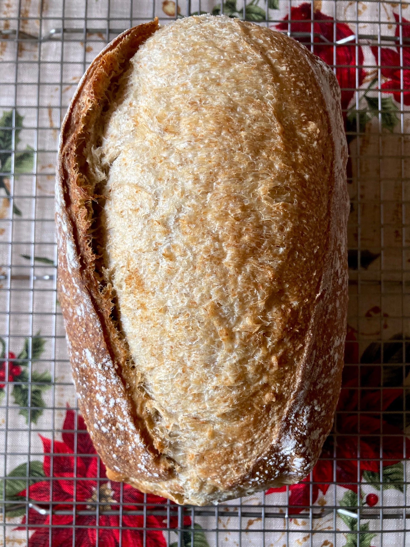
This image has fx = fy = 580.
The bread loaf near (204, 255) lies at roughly 28.4 centimeters from the camera.
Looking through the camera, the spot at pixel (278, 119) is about 29.3 centimeters away.
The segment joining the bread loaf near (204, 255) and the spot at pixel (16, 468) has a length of 20.8 centimeters.
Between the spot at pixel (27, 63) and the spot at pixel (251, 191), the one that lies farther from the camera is the spot at pixel (27, 63).
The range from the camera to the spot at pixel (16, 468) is 38.2 centimeters.
